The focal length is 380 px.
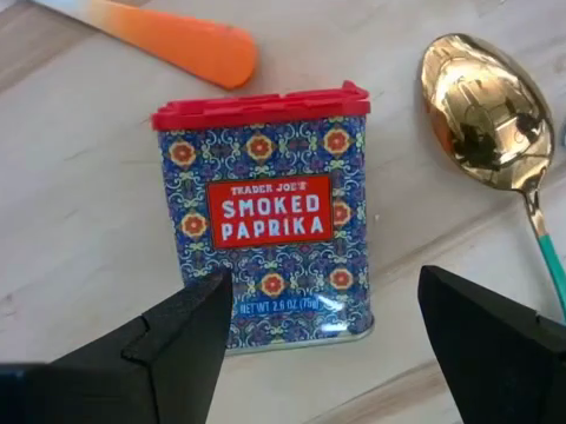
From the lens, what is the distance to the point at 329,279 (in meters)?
0.122

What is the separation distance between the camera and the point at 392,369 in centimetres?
18.7

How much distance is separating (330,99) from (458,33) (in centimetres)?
7.8

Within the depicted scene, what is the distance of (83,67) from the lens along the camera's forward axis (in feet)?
0.478

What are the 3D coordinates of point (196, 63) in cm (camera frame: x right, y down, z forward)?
(-3.3, -5.6, 14.4)

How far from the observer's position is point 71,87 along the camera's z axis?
14.8cm

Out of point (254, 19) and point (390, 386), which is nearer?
point (254, 19)

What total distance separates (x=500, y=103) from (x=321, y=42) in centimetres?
7.3

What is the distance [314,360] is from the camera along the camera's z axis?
0.184 meters

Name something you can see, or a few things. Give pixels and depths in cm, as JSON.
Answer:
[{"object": "gold spoon", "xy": [493, 112], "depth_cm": 14.5}]

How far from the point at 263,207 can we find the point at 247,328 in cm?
4.1

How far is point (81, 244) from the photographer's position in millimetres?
164

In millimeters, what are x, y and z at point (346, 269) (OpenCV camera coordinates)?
(20, 18, 121)

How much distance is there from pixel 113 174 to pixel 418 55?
13.1cm

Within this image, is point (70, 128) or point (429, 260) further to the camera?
point (429, 260)

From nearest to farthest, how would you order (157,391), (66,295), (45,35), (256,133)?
(157,391) < (256,133) < (45,35) < (66,295)

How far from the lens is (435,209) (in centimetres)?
16.6

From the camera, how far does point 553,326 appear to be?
2.68 inches
